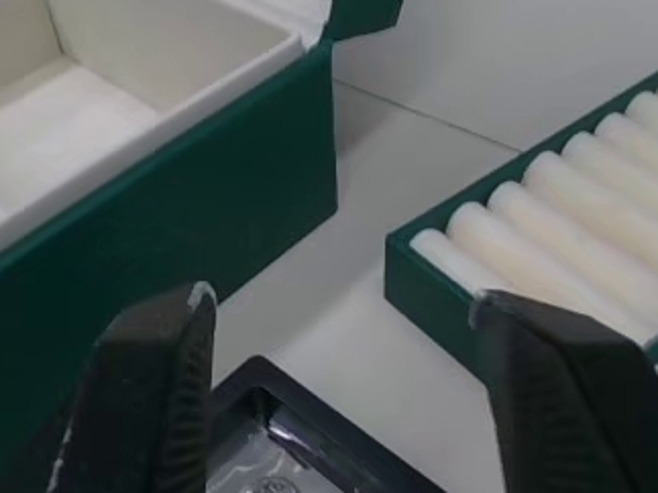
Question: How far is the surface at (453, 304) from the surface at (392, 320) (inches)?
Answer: 1.0

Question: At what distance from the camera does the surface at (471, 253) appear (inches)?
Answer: 8.4

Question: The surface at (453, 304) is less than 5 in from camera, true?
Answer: no

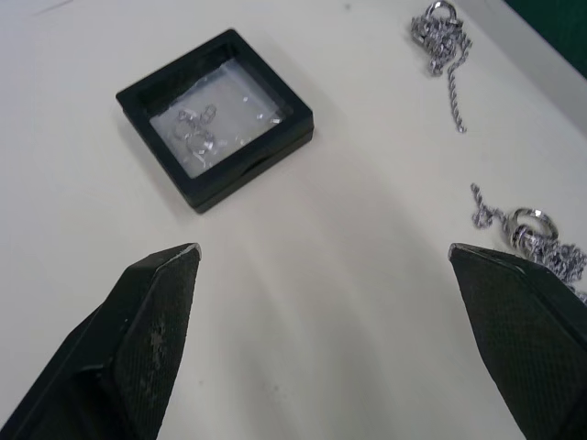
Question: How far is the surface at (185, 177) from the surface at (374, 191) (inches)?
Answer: 3.4

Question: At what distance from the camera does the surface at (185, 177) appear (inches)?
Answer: 6.3

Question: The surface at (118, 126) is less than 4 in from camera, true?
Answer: no

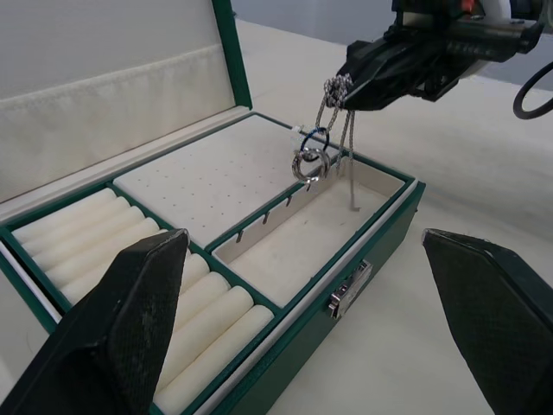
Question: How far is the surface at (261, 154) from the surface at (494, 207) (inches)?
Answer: 8.7

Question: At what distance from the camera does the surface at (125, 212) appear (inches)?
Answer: 8.0

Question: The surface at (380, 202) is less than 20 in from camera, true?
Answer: yes

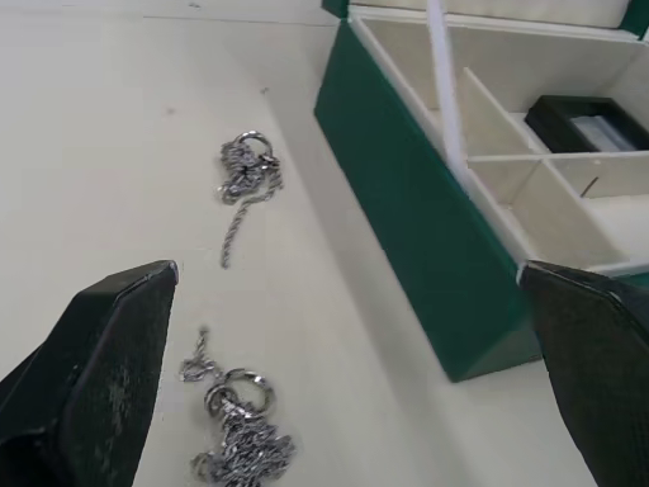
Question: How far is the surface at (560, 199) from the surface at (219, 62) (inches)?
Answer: 8.0

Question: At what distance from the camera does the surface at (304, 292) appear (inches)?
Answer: 8.1

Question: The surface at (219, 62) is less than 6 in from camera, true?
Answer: no

